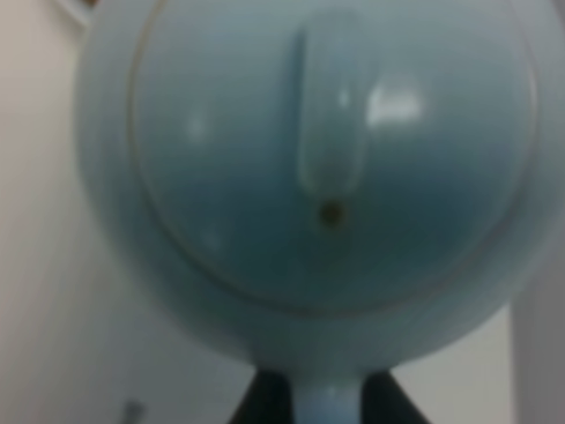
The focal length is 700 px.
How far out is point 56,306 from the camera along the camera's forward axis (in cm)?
24.6

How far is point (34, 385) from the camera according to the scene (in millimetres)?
245

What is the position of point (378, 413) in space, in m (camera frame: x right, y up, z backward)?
(0.013, -0.028, -0.098)

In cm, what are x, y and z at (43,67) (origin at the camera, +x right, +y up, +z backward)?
(-8.0, 4.9, -23.8)

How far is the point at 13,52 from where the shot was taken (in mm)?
233

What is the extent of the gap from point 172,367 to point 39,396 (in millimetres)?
47

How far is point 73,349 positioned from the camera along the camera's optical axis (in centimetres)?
25.0

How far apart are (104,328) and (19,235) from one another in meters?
0.045

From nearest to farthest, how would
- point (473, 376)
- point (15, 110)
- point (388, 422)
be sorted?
point (388, 422)
point (15, 110)
point (473, 376)

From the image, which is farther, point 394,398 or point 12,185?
point 12,185

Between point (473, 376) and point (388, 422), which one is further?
point (473, 376)

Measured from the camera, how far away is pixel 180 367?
26.9cm

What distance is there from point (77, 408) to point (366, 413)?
177 millimetres

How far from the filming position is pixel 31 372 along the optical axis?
0.244m

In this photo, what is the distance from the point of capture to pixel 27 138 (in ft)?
0.779

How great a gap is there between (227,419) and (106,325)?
6.3 centimetres

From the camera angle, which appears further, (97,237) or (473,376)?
(473,376)

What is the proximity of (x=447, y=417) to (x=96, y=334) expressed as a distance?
17.3cm

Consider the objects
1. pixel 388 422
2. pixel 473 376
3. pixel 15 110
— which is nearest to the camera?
pixel 388 422

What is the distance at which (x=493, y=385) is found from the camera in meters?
0.346

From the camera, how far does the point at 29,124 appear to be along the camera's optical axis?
0.779 feet

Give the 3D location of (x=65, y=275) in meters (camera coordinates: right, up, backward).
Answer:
(-0.075, -0.022, -0.247)
